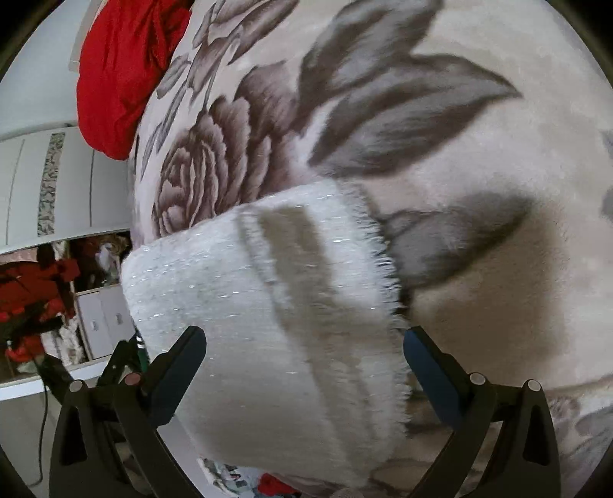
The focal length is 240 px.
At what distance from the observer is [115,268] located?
1.219 metres

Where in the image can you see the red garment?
[122, 77]

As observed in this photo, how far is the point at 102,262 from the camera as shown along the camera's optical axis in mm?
1143

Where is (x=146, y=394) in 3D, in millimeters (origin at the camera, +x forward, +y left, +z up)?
(50, 47, -40)

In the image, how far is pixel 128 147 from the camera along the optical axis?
27.28 inches

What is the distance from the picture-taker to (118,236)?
3.888 feet

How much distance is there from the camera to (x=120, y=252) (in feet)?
3.944

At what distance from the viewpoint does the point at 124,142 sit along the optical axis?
0.647m

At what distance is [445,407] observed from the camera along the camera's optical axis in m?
0.055

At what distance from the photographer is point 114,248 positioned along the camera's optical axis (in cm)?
116.6
